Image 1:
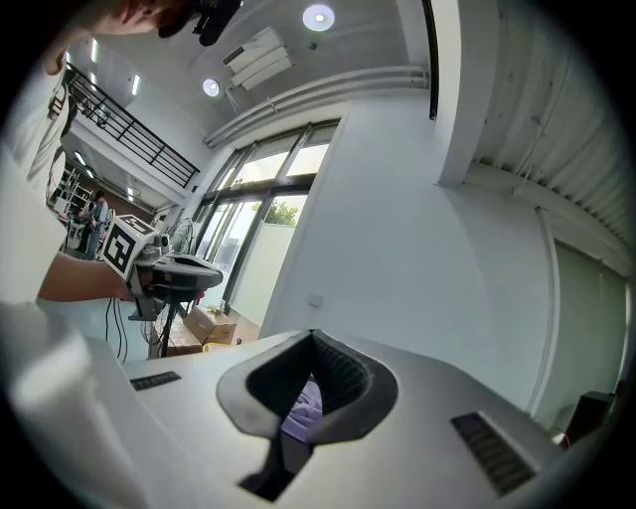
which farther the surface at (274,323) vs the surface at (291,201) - the surface at (291,201)
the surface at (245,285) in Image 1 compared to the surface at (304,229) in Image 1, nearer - the surface at (304,229) in Image 1
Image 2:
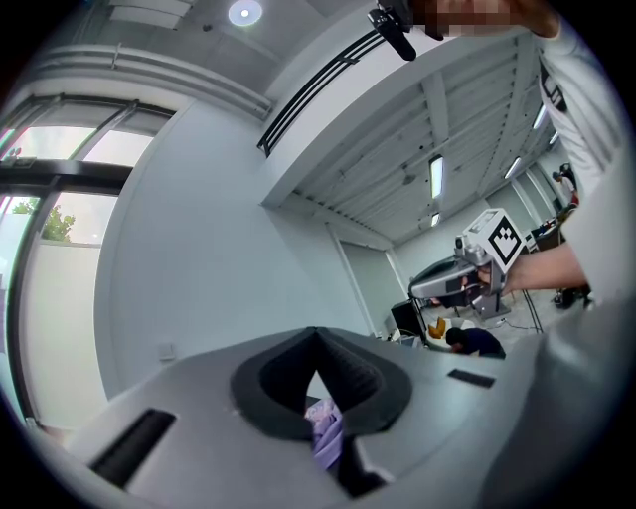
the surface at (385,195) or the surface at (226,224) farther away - the surface at (385,195)
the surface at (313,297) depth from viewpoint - 1.33 m
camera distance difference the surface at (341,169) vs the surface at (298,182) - 0.31 m
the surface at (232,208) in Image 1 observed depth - 2.45 m
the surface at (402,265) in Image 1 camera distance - 0.90 m
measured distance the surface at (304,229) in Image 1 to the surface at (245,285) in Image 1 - 1.12 m
